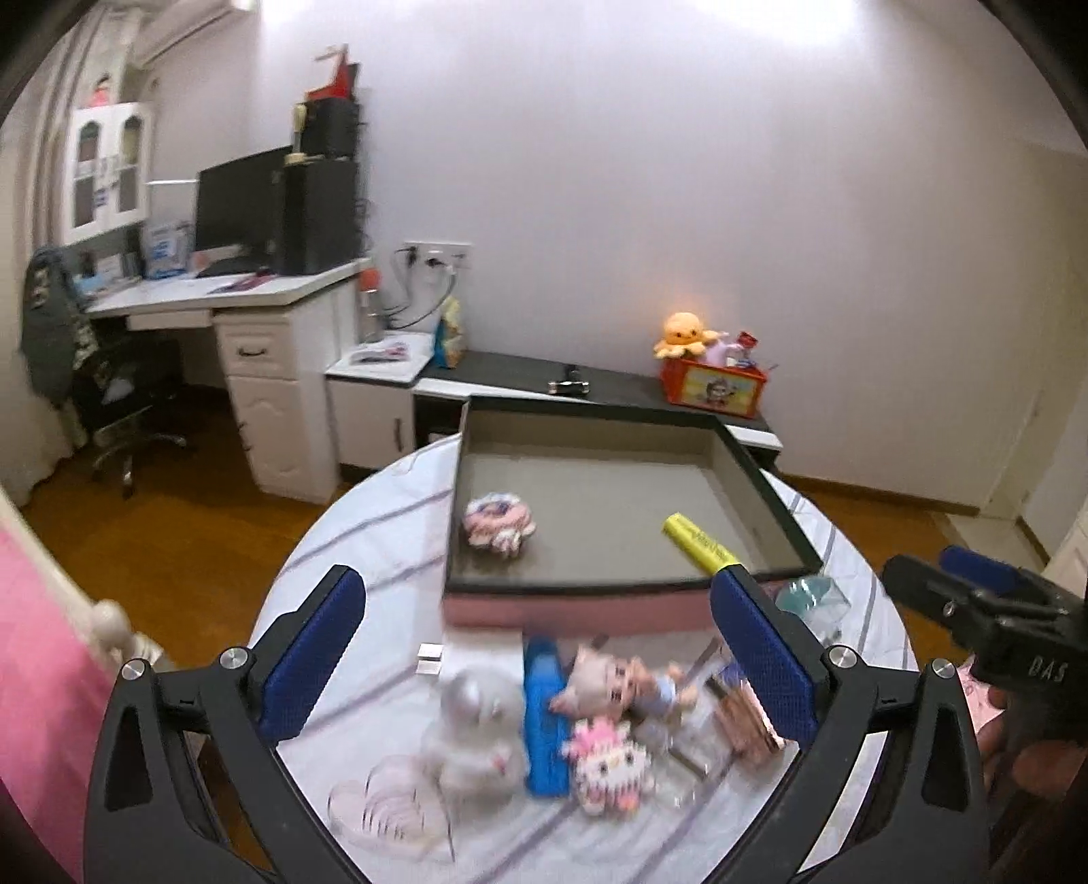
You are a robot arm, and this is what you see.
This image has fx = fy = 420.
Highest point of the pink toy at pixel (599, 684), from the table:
3.1 centimetres
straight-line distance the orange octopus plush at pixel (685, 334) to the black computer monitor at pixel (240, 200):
167.7 centimetres
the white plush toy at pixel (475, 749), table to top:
5.1 centimetres
